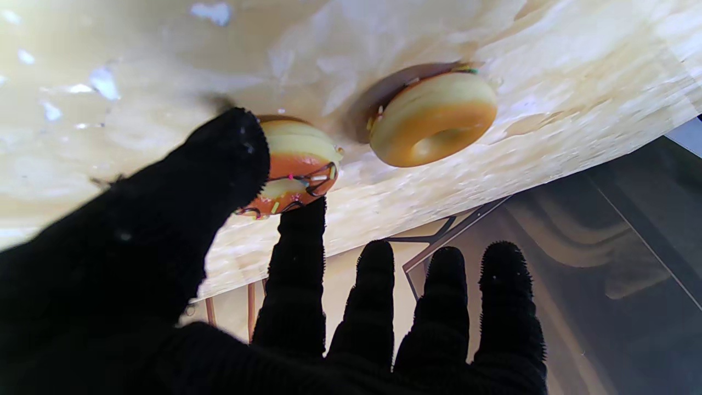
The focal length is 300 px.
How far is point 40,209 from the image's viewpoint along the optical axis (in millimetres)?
110

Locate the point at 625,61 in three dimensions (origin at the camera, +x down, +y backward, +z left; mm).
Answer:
(-71, -149, -141)

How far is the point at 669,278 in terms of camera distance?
0.373 m

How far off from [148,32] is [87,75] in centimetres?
1.9

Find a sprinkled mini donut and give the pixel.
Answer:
(298, 165)

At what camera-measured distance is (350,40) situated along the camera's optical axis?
0.083 meters

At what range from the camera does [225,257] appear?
25.4 cm

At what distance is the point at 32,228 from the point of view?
0.120 m

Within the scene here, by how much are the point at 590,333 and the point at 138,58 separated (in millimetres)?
491

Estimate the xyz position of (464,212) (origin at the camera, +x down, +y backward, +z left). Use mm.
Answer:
(14, -444, -173)

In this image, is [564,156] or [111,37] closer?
[111,37]

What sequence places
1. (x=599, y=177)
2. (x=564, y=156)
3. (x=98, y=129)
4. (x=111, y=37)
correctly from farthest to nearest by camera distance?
(x=599, y=177) > (x=564, y=156) > (x=98, y=129) > (x=111, y=37)

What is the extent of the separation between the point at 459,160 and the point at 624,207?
371mm

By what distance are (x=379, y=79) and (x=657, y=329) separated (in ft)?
1.576

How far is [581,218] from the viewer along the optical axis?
0.417m

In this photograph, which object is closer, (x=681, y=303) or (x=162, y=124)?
(x=162, y=124)

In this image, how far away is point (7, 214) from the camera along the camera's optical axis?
107 mm

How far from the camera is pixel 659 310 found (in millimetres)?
360
